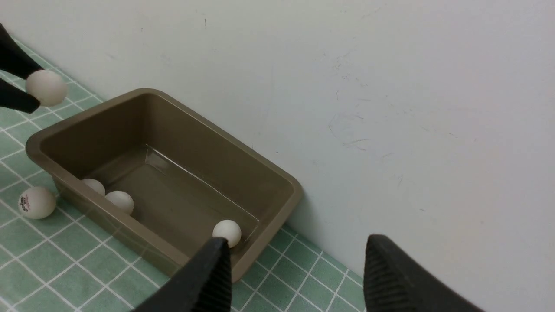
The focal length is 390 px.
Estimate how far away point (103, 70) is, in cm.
68.7
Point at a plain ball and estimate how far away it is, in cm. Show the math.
Location: (37, 199)
Edge pixels: (29, 188), (44, 217)
Span in the image = √((44 − 29)² + (217 − 188)²) = 33 px
Actual span ≈ 4.0 cm
Distance from the camera = focal length × actual span ÷ span in the image = 390 × 4.0 ÷ 33 = 47.3 cm
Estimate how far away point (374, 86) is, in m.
0.484
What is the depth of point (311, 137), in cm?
55.9
